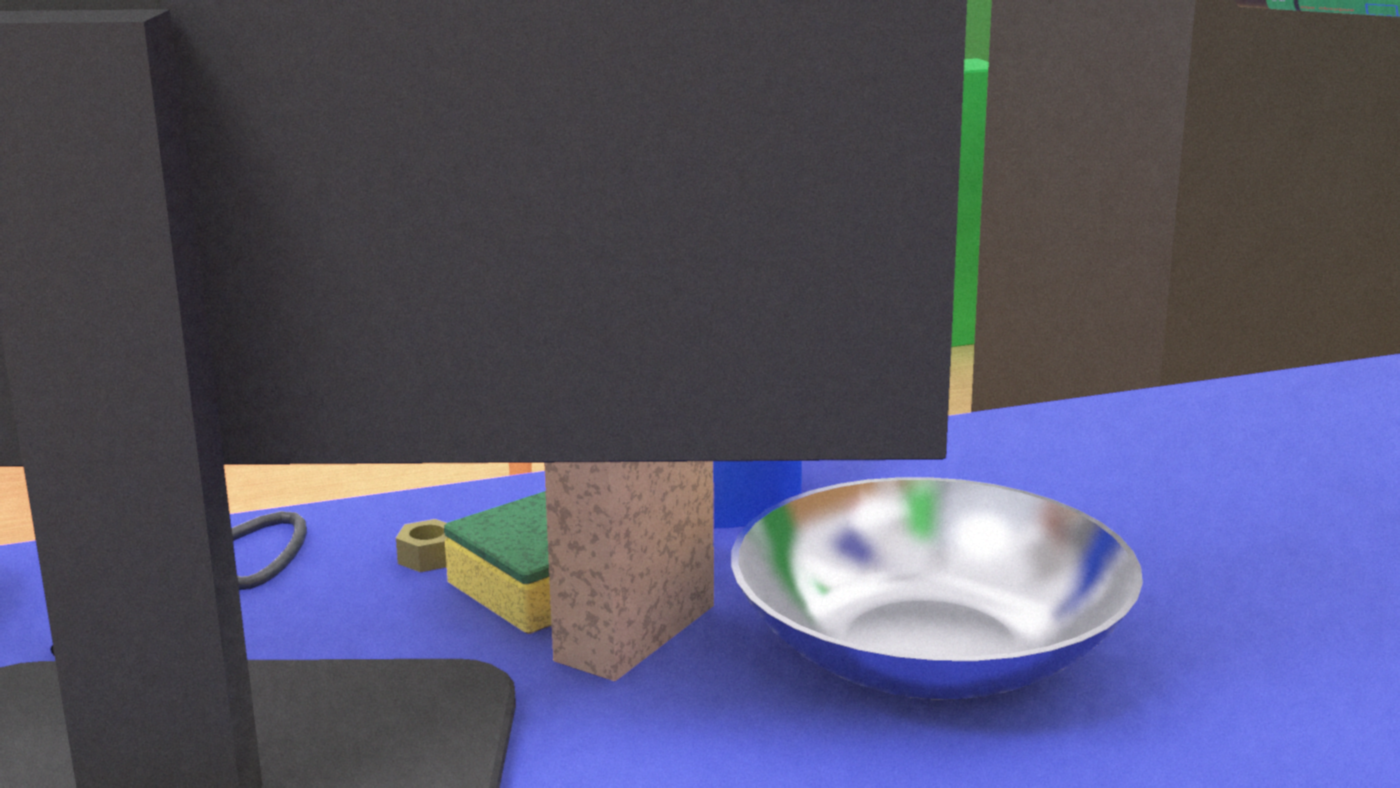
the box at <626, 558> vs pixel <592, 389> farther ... box at <626, 558>
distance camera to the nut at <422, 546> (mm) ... 769
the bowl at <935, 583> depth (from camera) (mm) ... 744
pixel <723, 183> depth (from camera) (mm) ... 521
